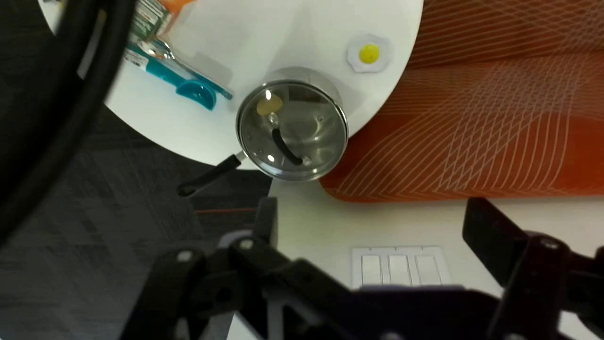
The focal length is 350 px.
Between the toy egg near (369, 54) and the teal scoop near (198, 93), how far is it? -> approx. 10.5 in
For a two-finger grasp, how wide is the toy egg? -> approx. 2.4 in
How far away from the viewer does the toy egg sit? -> approx. 19.2 in
